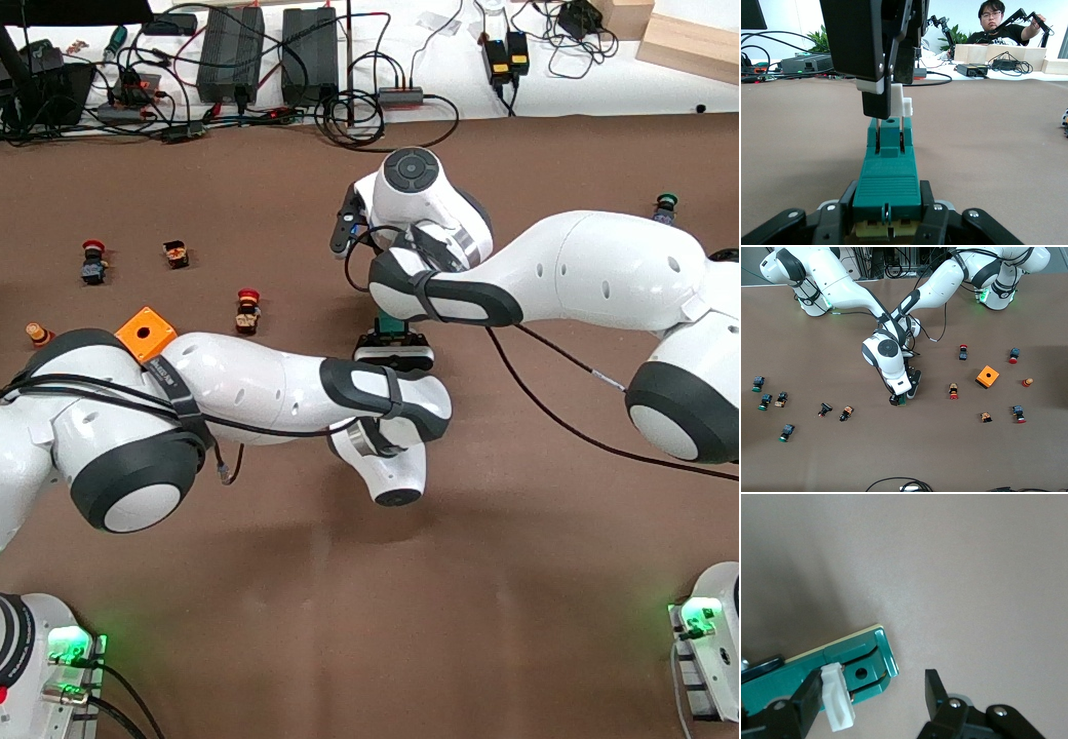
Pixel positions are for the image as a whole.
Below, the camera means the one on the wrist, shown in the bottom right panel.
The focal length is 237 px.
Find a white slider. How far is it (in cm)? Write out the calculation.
Location: (836, 697)
Edges: (826, 664), (844, 728)
Size in pixels = sqrt((844 - 826)^2 + (728 - 664)^2) = 66 px
True size: about 4.0 cm
Distance from the camera = focal length * true size / size in pixels = 237 * 4.0 / 66 = 14.4 cm
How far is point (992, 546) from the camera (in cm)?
24.5
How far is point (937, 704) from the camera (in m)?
0.12
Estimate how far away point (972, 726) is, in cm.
10.1
